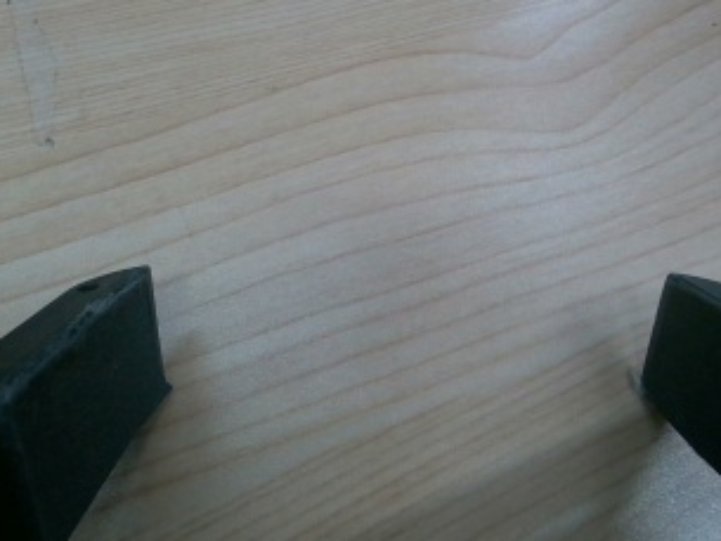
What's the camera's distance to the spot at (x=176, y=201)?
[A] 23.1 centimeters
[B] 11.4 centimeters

[B]

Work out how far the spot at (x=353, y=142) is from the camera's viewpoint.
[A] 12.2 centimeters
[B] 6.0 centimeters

[A]

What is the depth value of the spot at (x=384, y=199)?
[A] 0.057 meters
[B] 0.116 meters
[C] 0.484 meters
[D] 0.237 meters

[B]

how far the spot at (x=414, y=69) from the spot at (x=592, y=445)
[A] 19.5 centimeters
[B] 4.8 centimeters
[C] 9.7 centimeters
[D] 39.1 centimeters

[C]

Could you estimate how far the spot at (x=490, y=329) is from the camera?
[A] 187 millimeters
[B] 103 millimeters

[B]

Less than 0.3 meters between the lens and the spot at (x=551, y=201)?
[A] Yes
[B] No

[A]

